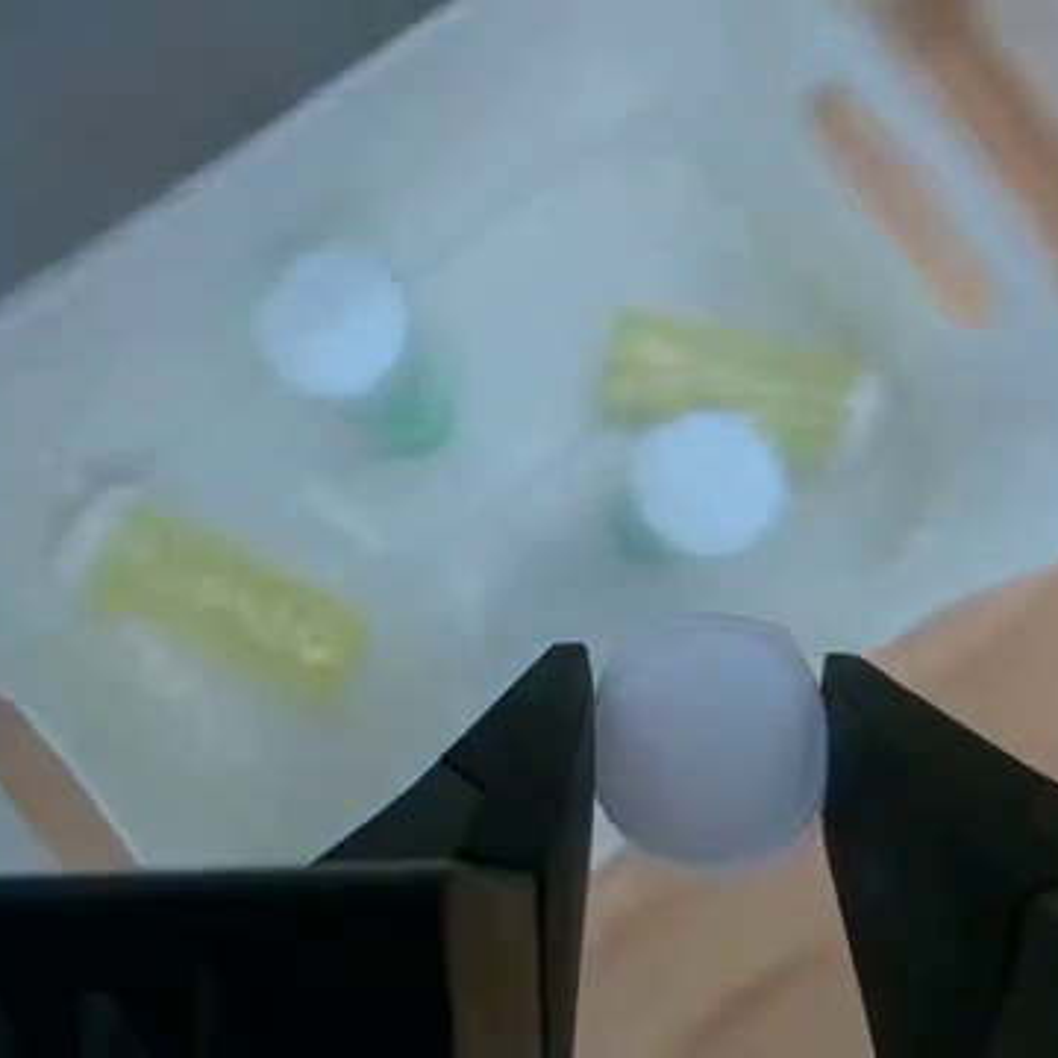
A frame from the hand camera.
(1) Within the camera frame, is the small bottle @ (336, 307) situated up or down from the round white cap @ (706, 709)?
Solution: up
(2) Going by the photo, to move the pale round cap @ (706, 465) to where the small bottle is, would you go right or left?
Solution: left
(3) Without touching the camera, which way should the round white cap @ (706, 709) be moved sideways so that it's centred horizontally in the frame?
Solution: left
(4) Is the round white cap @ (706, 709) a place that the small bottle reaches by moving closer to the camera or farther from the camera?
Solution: closer
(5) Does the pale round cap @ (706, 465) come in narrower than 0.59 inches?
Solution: No.
